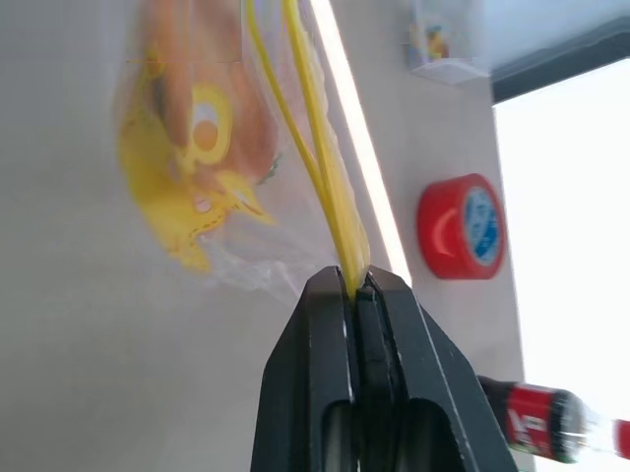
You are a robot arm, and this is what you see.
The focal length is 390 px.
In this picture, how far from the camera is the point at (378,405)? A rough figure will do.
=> Estimated at 6 centimeters.
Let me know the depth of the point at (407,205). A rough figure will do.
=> 43 centimeters.
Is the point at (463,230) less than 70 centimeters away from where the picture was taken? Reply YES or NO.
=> YES.
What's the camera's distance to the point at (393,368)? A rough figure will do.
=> 6 centimeters.
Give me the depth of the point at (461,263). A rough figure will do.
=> The depth is 41 centimeters.
